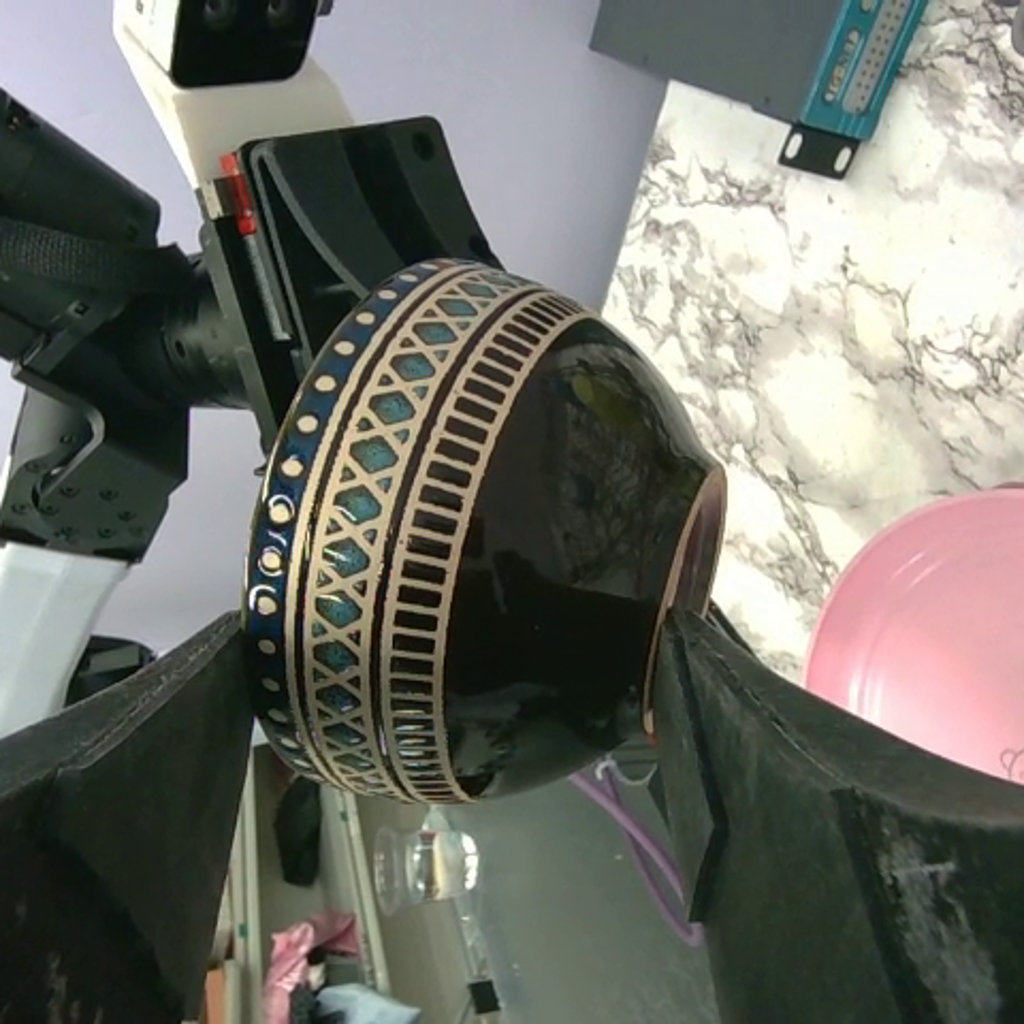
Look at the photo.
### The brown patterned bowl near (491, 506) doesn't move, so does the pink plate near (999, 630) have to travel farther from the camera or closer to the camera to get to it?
closer

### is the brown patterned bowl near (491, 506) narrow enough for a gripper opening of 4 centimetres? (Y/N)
N

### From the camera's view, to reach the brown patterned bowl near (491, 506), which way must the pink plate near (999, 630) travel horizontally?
left

